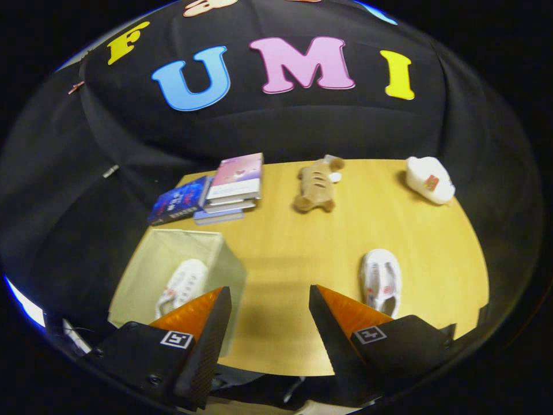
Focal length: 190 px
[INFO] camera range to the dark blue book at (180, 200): 58.2 cm
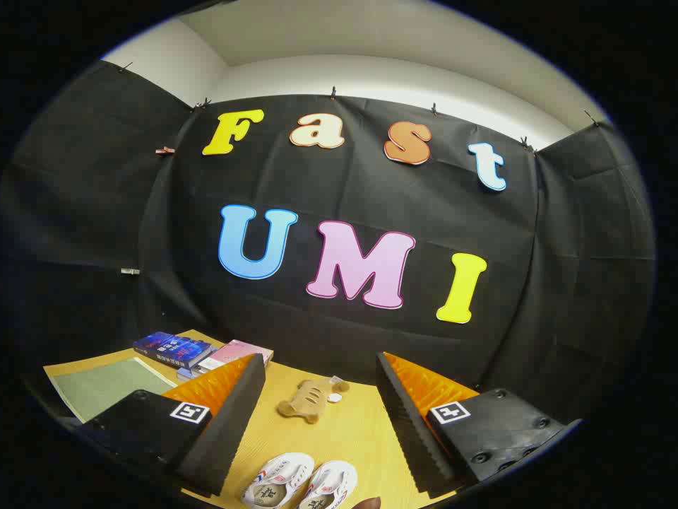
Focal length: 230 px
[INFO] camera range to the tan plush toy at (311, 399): 48.0 cm
